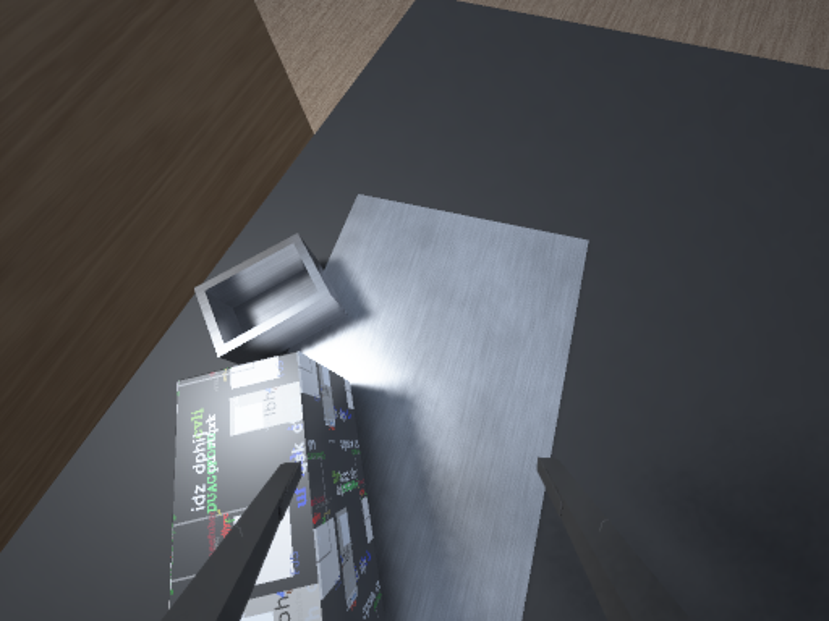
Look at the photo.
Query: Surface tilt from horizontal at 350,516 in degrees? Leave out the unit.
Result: 90
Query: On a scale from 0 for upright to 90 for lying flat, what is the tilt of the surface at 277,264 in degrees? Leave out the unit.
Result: 0
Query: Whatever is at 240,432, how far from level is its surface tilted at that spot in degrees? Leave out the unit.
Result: 0
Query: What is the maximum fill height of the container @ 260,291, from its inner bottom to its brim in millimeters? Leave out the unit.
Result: 36
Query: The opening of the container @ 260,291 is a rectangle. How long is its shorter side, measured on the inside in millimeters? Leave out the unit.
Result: 48
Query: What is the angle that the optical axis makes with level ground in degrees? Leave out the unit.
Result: 68
